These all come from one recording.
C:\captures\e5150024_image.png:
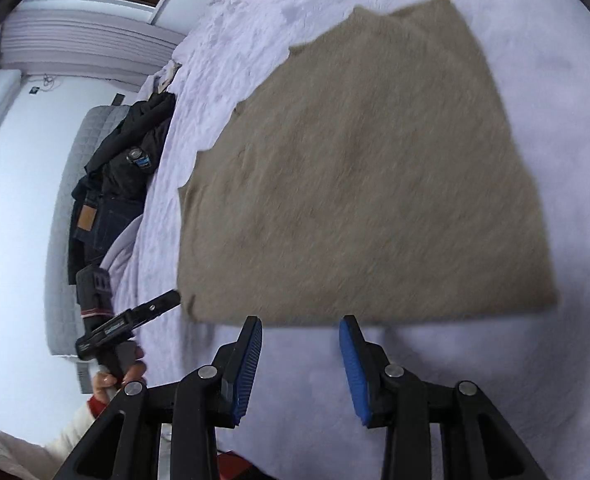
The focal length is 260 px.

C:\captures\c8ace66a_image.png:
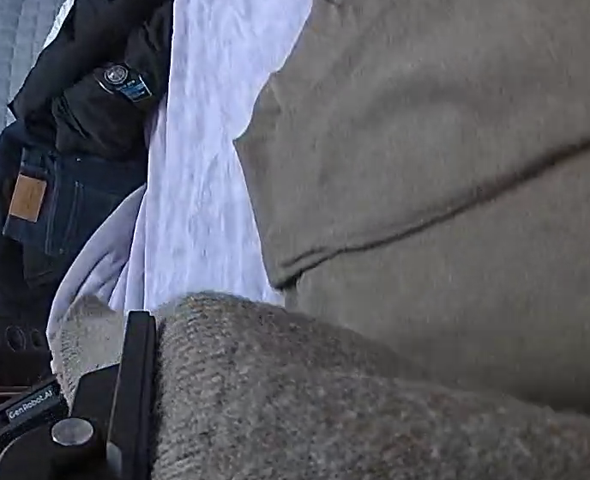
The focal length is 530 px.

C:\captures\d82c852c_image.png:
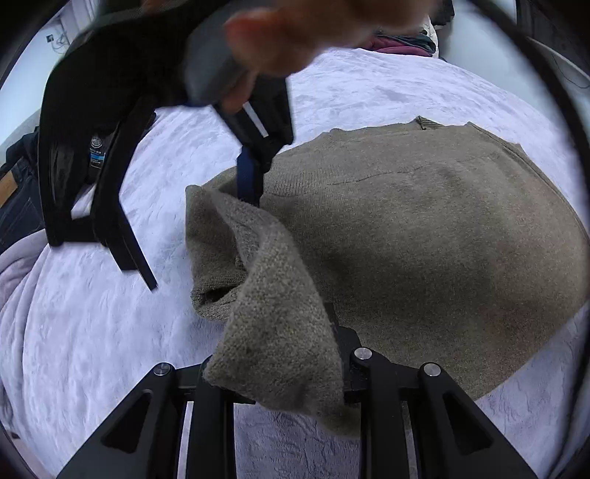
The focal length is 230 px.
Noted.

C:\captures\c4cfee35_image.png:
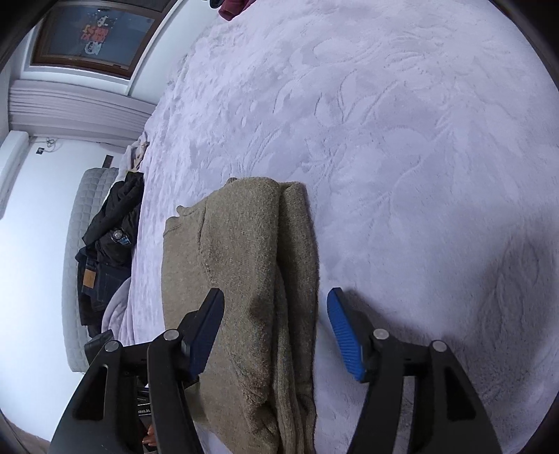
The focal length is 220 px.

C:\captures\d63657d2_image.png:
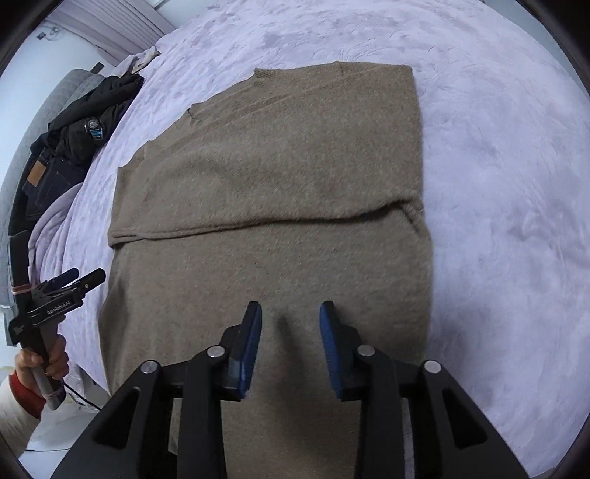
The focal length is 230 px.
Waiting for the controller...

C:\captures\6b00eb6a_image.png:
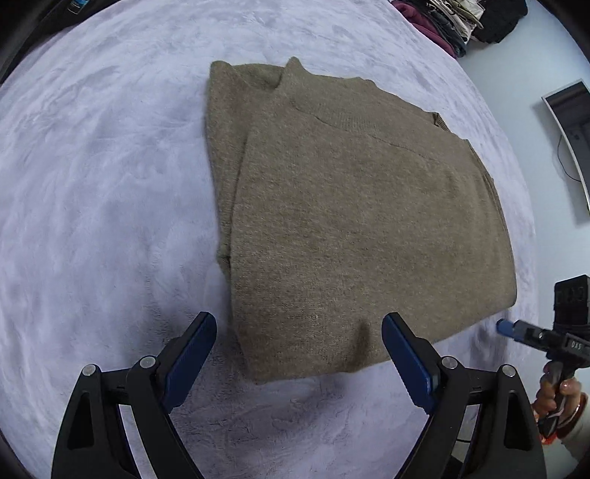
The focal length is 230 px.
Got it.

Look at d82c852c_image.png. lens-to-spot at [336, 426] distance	10.0 cm
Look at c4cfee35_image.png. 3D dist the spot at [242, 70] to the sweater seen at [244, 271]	27.3 cm
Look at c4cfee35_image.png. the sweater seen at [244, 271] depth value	14.5 cm
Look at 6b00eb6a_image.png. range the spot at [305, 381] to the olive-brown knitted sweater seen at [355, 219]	11.9 cm
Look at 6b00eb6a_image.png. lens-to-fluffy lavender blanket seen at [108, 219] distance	11.6 cm
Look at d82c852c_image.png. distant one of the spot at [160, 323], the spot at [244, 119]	The spot at [160, 323]
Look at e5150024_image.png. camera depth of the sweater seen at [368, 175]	16.0 cm
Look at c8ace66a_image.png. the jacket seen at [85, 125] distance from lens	81.5 cm
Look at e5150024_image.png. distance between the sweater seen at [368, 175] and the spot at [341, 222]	3.7 cm
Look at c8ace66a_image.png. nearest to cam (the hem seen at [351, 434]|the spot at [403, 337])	The hem seen at [351, 434]
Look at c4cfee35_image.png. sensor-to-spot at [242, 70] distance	23.1 cm
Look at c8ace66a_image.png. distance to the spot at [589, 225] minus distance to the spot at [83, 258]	-75.1 cm
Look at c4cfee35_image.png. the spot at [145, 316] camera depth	56.5 cm
